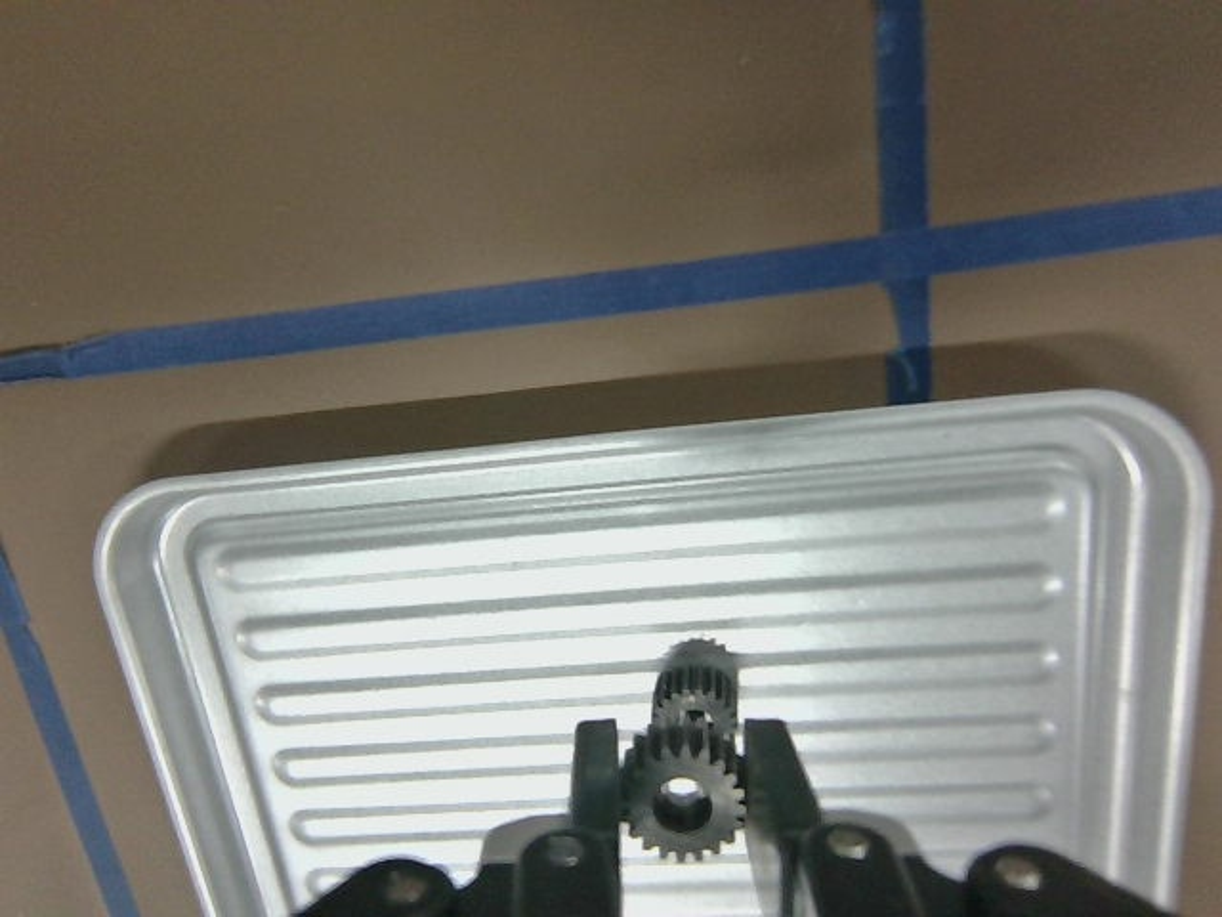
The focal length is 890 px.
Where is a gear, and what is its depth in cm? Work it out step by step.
Position in the image: (684, 807)
Opposite edges: (679, 727), (688, 852)
Size in the image = sqrt((688 - 679)**2 + (852 - 727)**2) = 125 px
Actual size ~ 2.0 cm
Depth = focal length * actual size / size in the image = 890 * 2.0 / 125 = 14.2 cm
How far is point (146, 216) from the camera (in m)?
0.206
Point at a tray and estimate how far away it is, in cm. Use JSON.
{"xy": [367, 648], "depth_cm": 23.2}
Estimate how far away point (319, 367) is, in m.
0.212
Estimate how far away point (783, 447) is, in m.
0.200
